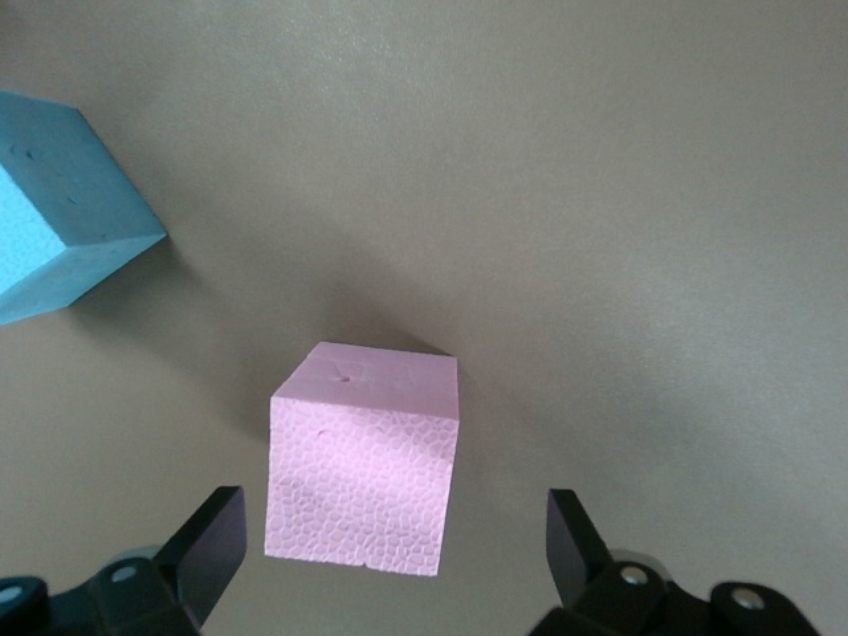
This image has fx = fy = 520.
Shift the hand to face the light blue block near (53, 213): how much over and up or down?
Options: right: 0.107 meters, up: 0.097 meters | right: 0.107 meters, down: 0.097 meters | left: 0.107 meters, down: 0.097 meters | left: 0.107 meters, up: 0.097 meters
left: 0.107 meters, up: 0.097 meters
side-to-side offset of the loose pink block near (365, 464) from fingertips
left: 0.010 meters
Looking through the wrist camera, do I go up or down to face the loose pink block near (365, 464) head-on?
Options: up | down
up
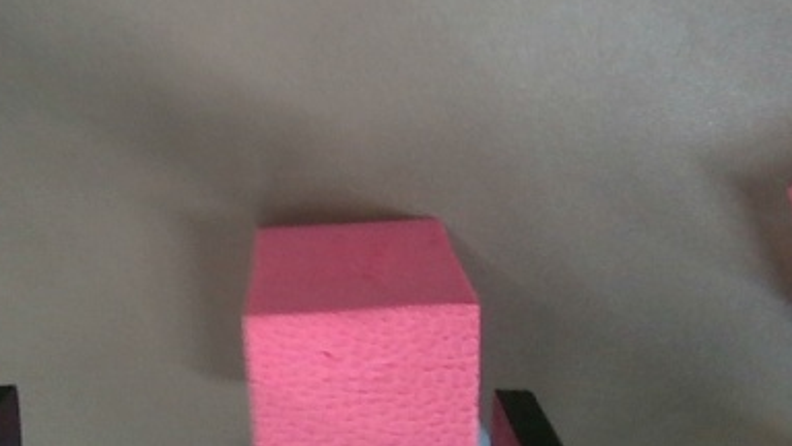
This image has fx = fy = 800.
Shift the hand to face the red block near (361, 354): how much over and up or down?
Options: left: 0.024 meters, up: 0.003 meters | right: 0.024 meters, up: 0.003 meters
right: 0.024 meters, up: 0.003 meters
